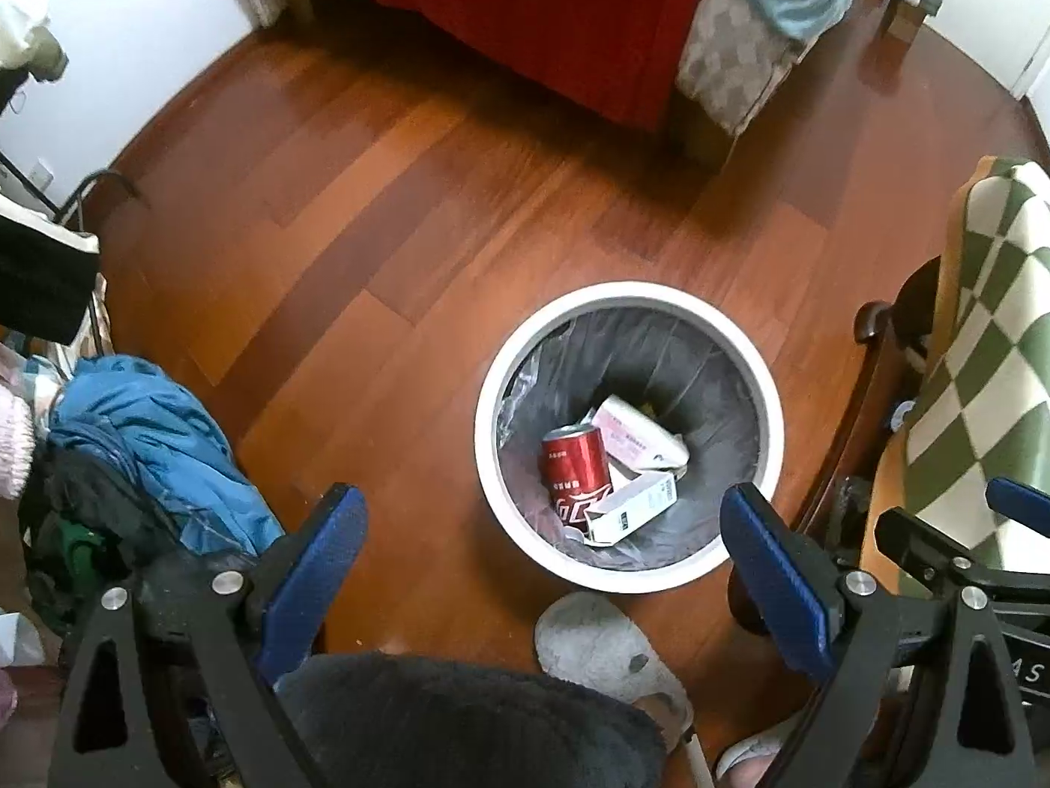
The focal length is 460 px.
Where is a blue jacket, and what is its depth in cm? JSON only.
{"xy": [156, 439], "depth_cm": 44.1}
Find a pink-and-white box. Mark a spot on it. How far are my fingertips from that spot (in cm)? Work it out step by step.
Where the fingertips would meet: pixel (542, 475), depth ≈ 13.1 cm
Pink-and-white box: pixel (632, 435), depth ≈ 50.0 cm
Ahead = object depth - fingertip depth = 50.0 - 13.1 = 36.9 cm
Right of the fingertips ≈ 9.9 cm
Down from the fingertips ≈ 5.5 cm
Distance = √(ahead² + right² + down²) = √(36.9² + 9.9² + 5.5²) = 38.6 cm
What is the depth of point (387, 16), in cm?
104.4
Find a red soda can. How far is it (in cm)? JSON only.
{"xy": [575, 473], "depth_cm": 46.9}
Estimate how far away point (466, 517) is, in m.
0.59
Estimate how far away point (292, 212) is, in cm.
78.7
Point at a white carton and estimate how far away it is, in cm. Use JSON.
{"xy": [635, 510], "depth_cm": 43.7}
